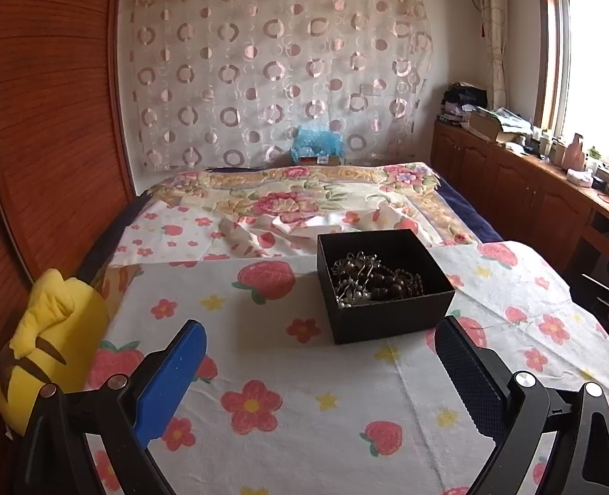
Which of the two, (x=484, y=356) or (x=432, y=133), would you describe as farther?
(x=432, y=133)

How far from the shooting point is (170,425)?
198mm

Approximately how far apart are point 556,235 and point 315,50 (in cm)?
187.6

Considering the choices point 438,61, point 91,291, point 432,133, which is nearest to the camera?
point 91,291

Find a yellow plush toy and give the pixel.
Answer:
[48, 352]

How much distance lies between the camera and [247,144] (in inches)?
77.48

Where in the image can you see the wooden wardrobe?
(44, 111)

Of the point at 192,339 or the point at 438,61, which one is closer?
the point at 192,339

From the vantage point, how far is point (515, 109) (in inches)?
57.57

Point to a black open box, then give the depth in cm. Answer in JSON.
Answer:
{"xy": [396, 312], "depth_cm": 26.1}

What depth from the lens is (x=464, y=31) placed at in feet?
4.999

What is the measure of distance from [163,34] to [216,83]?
1.952 feet

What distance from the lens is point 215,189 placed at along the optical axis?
1.257 metres

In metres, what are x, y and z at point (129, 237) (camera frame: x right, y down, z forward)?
(-0.562, -0.028, 0.790)

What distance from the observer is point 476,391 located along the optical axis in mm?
67

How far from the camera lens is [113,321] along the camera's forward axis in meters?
0.292

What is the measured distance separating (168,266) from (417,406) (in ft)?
1.202

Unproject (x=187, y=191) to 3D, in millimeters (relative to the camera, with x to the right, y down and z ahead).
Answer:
(-527, -244, 1183)

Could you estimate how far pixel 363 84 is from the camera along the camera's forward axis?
179.2 cm

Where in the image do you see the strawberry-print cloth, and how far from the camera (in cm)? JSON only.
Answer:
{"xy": [303, 394], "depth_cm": 23.4}

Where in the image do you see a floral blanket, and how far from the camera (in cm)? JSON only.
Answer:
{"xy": [303, 199], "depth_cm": 119.4}

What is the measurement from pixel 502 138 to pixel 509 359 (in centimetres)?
166.6
